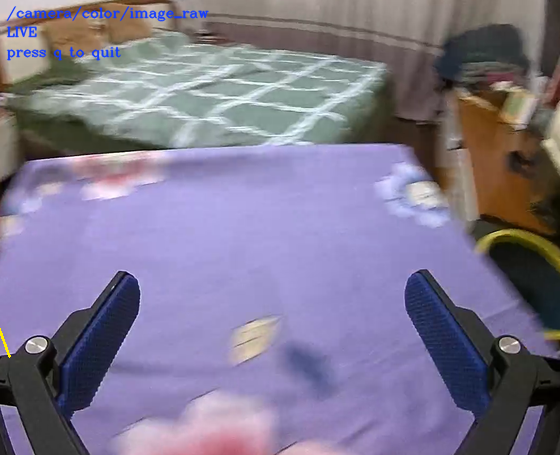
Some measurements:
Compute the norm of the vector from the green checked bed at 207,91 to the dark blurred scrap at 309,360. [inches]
They're about 50.7 inches apart.
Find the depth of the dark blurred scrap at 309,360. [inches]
It's roughly 9.8 inches from the lens.
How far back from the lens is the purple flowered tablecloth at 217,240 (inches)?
Depth: 13.8 inches.
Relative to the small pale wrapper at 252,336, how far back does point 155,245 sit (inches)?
Something like 2.9 inches.
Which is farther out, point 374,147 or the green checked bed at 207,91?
It would be the green checked bed at 207,91.
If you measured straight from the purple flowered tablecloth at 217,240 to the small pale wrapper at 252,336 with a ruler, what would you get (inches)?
About 4.9 inches, straight-line.
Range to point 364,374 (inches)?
The depth is 9.4 inches.
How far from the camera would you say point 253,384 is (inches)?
It's about 9.0 inches away.
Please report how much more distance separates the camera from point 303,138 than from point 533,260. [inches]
About 18.4 inches.
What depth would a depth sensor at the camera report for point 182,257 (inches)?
About 12.9 inches from the camera.
